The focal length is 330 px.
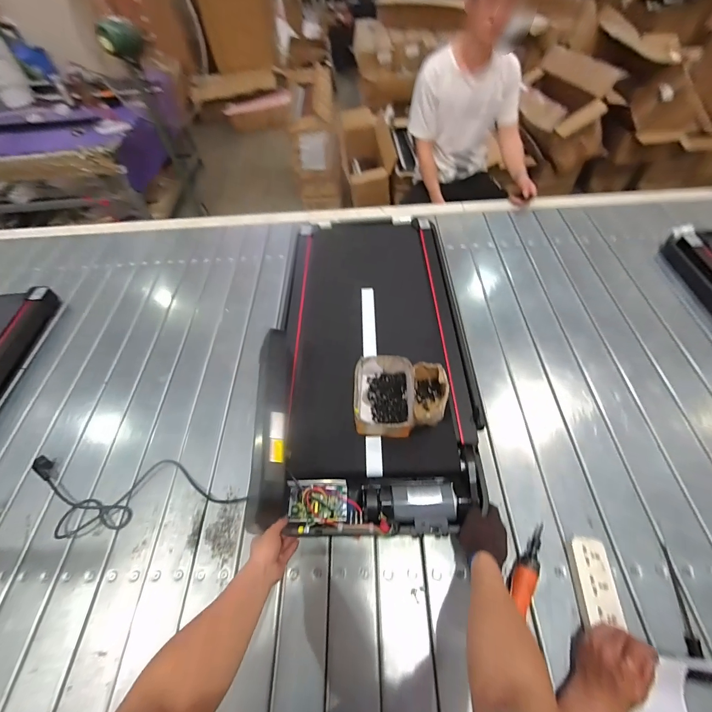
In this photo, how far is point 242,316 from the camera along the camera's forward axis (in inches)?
46.94

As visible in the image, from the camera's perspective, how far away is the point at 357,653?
65.4 centimetres

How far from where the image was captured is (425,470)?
831 millimetres

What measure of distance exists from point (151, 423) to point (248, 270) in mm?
683

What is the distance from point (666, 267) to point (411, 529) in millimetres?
1376

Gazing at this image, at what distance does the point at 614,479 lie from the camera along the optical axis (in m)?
0.804

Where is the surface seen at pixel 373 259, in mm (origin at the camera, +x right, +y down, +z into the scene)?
(64, -359, 1240)

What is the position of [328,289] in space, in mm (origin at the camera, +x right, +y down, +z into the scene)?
(-95, -231, 1168)

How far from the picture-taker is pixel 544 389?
0.917 metres

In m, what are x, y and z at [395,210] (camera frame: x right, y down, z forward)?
(0.189, -0.694, 1.591)

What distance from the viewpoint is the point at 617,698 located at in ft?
1.798

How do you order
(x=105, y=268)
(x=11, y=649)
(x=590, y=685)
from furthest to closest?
(x=105, y=268) > (x=11, y=649) > (x=590, y=685)

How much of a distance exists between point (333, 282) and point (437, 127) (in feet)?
3.288

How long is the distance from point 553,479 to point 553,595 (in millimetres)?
251

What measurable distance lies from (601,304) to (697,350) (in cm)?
31.4

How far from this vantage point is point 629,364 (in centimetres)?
112.1

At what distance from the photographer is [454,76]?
1.418 m

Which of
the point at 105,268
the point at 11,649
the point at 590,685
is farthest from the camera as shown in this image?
the point at 105,268

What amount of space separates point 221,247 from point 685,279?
1.802 metres

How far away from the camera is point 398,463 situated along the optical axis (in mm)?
835

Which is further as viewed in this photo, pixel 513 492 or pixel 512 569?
pixel 513 492

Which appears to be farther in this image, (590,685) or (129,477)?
(129,477)
